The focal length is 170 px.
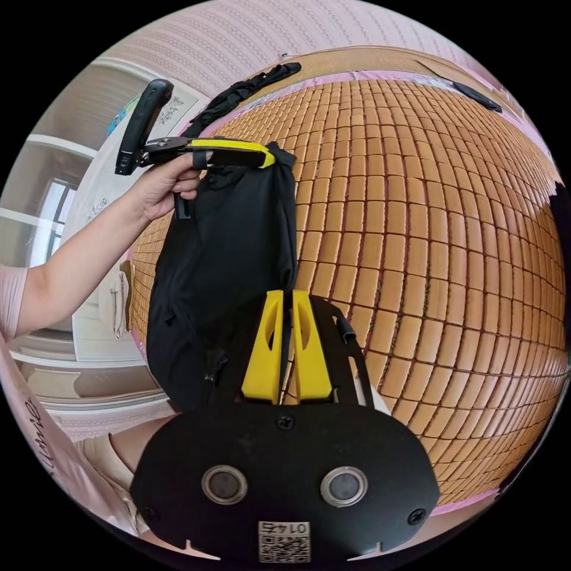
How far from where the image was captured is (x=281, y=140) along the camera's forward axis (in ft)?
0.786

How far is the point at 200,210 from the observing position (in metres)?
0.307

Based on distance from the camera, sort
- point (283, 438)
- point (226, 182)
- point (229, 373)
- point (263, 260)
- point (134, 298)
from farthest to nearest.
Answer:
point (134, 298)
point (226, 182)
point (263, 260)
point (229, 373)
point (283, 438)

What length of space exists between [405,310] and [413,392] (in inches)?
3.18

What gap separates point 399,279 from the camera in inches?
5.37

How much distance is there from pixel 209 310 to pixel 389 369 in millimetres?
256

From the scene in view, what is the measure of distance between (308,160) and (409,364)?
0.949 feet

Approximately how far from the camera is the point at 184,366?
0.283 metres

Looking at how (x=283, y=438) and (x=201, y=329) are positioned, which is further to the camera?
(x=201, y=329)

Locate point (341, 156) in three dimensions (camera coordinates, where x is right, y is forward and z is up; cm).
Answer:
(8.1, 18.0, 18.7)

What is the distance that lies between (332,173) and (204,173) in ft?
1.233

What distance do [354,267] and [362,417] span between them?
0.143 metres

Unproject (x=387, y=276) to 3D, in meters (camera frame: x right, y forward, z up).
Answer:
(0.100, 0.143, 0.014)

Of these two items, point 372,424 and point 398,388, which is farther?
point 398,388

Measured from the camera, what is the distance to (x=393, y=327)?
13.3cm

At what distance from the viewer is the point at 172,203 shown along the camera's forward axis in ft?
0.623

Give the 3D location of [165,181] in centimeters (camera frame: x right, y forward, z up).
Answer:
(-14.5, 14.7, 13.3)

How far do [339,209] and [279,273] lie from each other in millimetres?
105

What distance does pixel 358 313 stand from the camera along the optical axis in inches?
5.98

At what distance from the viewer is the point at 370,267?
15.2 centimetres

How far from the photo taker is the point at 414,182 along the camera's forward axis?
0.432 ft

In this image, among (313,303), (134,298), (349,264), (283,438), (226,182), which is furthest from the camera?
(134,298)

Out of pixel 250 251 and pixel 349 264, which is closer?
pixel 349 264
